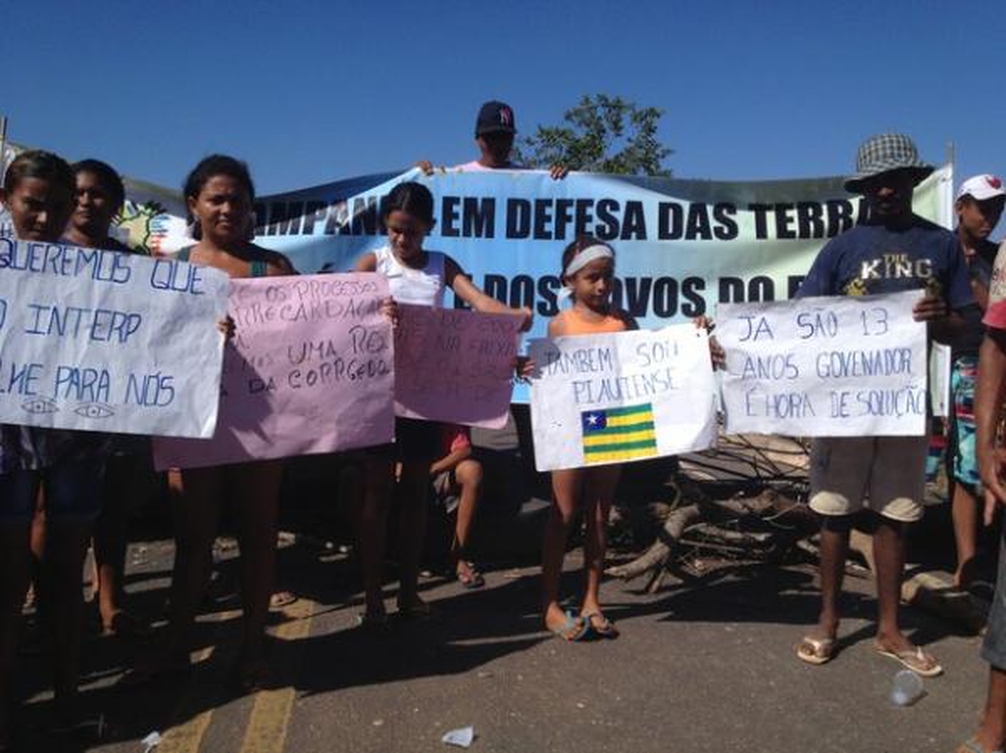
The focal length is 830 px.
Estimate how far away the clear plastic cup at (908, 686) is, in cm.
322.9
